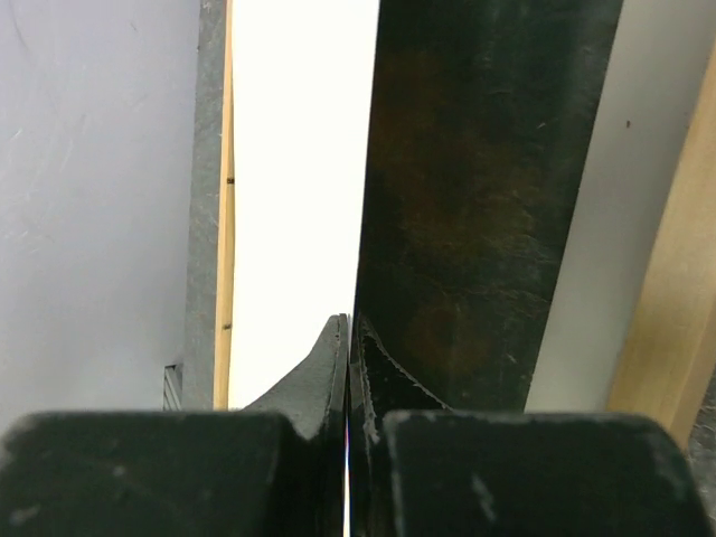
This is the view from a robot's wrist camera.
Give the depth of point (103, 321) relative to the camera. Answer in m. 0.605 m
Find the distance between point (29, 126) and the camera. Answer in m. 0.477 m
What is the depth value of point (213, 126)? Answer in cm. 42.9 cm
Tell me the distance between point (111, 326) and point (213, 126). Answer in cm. 33.0 cm
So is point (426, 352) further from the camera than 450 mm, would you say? no
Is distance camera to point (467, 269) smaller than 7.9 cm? no
